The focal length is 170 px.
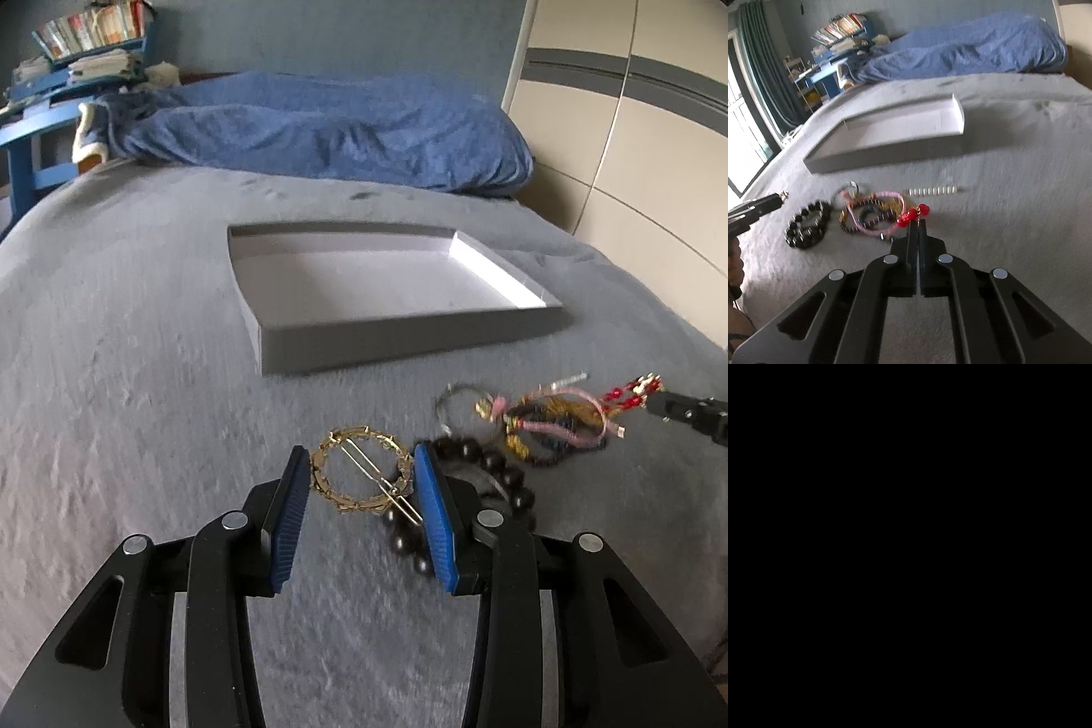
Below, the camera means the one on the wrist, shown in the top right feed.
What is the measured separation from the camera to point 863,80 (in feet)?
3.03

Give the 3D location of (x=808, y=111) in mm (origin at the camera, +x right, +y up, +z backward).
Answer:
(-1337, 926, -1843)

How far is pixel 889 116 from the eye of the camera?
390 millimetres

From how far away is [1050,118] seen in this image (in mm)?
239

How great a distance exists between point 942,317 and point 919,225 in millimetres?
75

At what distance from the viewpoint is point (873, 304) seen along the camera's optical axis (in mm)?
50

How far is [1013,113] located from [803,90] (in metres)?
2.37

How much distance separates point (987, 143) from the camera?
0.23m

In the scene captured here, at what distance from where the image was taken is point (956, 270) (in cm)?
6.8

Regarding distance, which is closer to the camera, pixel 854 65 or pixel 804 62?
pixel 854 65

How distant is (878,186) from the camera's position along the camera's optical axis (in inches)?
9.07

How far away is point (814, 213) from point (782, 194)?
0.06m

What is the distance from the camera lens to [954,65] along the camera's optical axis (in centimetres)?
72.8

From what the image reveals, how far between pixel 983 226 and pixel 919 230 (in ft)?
0.24

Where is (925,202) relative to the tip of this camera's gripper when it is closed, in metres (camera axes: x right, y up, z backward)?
(0.011, 0.015, -0.059)

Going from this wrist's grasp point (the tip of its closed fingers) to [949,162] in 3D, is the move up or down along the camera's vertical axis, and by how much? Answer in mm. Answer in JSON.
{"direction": "up", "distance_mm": 63}

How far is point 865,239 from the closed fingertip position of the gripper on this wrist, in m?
0.07

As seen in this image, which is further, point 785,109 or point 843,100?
point 785,109

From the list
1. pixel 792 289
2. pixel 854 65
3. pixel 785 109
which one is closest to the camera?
pixel 792 289

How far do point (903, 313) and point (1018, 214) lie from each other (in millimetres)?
135

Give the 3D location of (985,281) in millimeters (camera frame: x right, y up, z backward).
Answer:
(35, -47, -65)

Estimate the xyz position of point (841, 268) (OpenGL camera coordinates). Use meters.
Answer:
(-0.070, -0.088, -0.151)

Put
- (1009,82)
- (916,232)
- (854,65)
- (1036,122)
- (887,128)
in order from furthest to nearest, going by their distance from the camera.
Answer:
(854,65), (1009,82), (887,128), (1036,122), (916,232)

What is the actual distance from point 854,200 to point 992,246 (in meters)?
0.17

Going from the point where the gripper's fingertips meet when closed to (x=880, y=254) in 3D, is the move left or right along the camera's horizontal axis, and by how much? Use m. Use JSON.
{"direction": "left", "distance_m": 0.034}

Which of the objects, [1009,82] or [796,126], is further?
[796,126]

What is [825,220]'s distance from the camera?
8.04 inches
